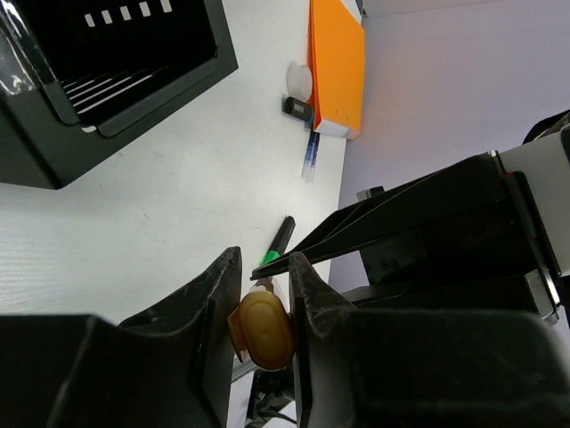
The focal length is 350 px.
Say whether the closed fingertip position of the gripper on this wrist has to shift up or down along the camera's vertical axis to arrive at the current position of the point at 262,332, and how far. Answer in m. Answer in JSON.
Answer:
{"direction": "down", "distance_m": 0.019}

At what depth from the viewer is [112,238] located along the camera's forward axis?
10.59 inches

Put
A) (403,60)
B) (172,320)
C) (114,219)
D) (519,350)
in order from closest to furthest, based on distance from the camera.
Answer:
(519,350), (172,320), (114,219), (403,60)

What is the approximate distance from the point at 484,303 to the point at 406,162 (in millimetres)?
705

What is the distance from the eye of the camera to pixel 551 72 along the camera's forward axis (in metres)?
0.70

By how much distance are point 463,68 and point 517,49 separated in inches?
4.00

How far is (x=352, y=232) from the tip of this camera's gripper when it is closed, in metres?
0.05

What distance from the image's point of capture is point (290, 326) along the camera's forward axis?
0.367 ft

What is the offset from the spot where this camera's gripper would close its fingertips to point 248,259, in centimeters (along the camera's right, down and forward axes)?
(-3.3, 3.9, 31.2)

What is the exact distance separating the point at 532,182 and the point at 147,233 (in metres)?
0.27

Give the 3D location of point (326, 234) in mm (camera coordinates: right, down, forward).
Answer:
(29, 11, 212)

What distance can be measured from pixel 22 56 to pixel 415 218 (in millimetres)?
152

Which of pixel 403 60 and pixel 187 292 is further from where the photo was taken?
pixel 403 60

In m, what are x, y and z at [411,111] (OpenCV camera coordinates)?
(0.307, -0.246, 0.804)

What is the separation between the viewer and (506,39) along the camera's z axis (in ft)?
2.40

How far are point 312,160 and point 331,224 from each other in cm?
40.0

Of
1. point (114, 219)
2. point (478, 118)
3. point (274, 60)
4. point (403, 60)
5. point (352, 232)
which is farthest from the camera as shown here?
point (403, 60)

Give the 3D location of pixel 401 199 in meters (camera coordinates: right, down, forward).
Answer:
(0.057, -0.008, 0.161)

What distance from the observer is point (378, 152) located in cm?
82.8

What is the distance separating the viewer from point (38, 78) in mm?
92

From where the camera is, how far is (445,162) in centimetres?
76.6

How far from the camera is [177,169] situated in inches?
12.77

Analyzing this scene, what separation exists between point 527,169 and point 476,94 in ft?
2.38

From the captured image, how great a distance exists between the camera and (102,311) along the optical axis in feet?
0.88

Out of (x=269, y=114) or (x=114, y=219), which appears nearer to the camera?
(x=114, y=219)

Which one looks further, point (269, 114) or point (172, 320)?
point (269, 114)

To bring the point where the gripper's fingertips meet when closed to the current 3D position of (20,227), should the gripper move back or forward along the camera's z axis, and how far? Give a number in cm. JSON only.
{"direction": "forward", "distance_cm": 6.0}
